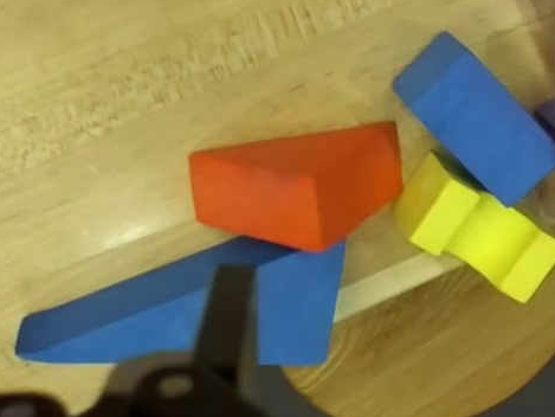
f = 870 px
1. How far away does the blue wedge near 169,313 sit from the point where this was shot in centimetres? Leave out the unit. Answer "None" if you can't see it.
41.2
2. Is a yellow block in the frame? Answer yes or no.
yes
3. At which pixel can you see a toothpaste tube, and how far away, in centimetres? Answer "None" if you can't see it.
None
4. camera to the blue block near 478,116 distance pls
Answer in centimetres. Leave out the unit. Answer "None" if you can't see it.
38.4
5. Estimate depth: the point at 178,186. Answer in centimetres. Leave out the unit.
42.6
6. depth from camera for the triangular block near 295,186
Answer in centimetres. Leave out the unit. Answer "None" if you can't see it.
38.5
7. what is distance of the point at 529,0 to the camera
Answer in centimetres. Leave out the unit.
40.8
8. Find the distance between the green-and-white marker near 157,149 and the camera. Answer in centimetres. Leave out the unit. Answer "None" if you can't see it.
None
